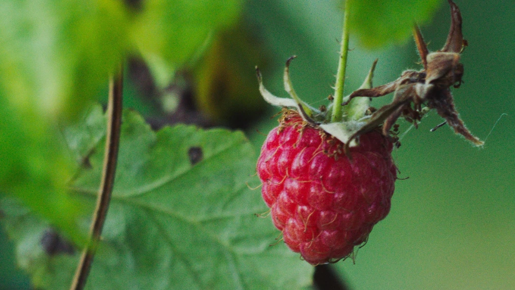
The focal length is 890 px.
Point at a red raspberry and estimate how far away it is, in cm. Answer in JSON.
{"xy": [324, 188], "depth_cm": 11.5}
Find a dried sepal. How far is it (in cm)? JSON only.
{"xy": [300, 103], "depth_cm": 11.5}
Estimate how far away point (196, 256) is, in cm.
15.2
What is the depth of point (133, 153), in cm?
14.8
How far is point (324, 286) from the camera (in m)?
0.17
